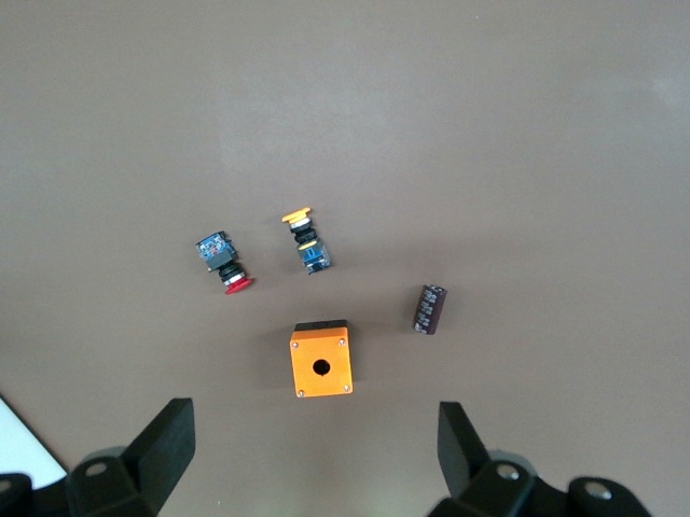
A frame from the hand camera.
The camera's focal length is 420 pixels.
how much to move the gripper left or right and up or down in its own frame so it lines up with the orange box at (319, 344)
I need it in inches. left by 0.8 and down by 3.3
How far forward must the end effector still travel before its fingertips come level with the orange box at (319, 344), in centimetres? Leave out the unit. 34.4
